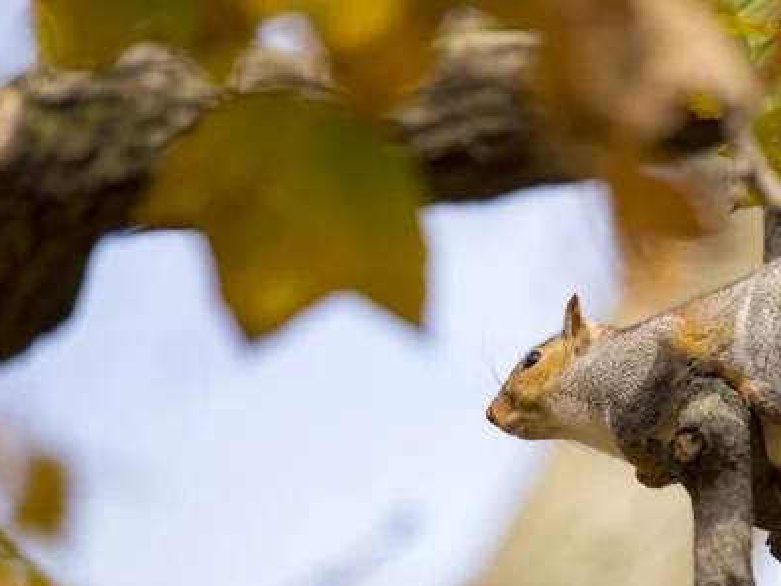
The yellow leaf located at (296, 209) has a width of 0.118 metres.
